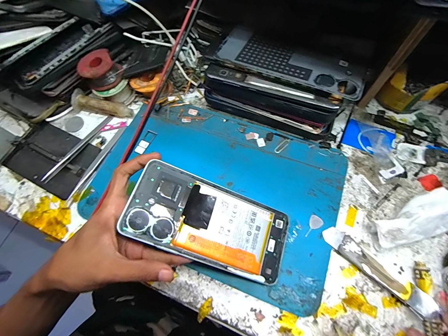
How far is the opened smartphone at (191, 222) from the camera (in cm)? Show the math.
Edges: (129, 196), (281, 257)
True size across the line of sight ≈ 16.4 cm
Size in pixels = √((281 - 129)² + (257 - 196)²) = 164 px
Focal length ≈ 230 px
Depth = focal length × true size / size in pixels = 230 × 16.4 / 164 = 23.0 cm
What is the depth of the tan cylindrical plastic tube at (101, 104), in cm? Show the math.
Edges: (71, 95), (133, 116)
True size across the line of sight ≈ 9.5 cm
Size in pixels = √((133 - 71)² + (116 - 95)²) = 65 px
Depth = focal length × true size / size in pixels = 230 × 9.5 / 65 = 33.6 cm
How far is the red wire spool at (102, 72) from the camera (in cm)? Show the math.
Edges: (86, 54), (114, 87)
True size across the line of sight ≈ 6.0 cm
Size in pixels = √((114 - 86)² + (87 - 54)²) = 43 px
Depth = focal length × true size / size in pixels = 230 × 6.0 / 43 = 32.1 cm
